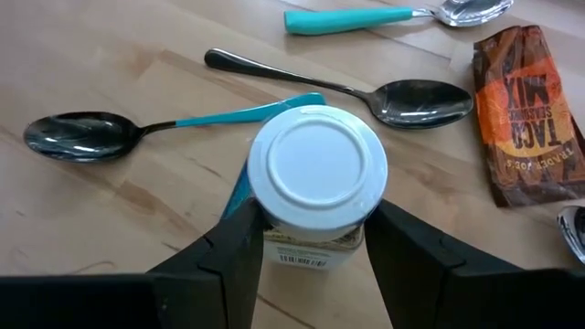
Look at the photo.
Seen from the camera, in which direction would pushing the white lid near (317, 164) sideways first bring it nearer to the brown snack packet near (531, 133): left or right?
right
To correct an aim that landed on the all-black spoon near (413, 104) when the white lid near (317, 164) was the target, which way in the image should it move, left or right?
left
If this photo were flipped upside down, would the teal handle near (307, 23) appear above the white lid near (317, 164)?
no
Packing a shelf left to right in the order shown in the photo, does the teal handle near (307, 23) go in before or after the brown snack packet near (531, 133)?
before
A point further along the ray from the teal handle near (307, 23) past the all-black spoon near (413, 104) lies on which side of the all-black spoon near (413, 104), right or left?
right
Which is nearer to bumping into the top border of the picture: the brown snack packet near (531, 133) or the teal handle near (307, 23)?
the teal handle
